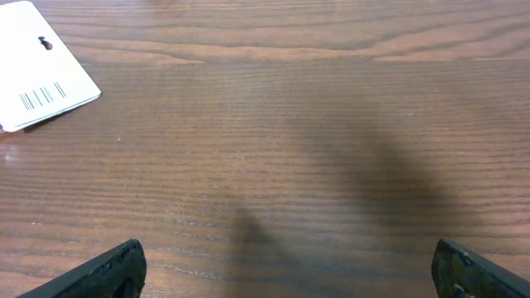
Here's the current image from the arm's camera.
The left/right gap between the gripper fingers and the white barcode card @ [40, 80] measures 7.8 inches to the left.
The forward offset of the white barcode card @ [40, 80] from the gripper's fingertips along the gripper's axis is 6.5 inches.
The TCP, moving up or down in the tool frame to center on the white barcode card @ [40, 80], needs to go 1.3 inches up.
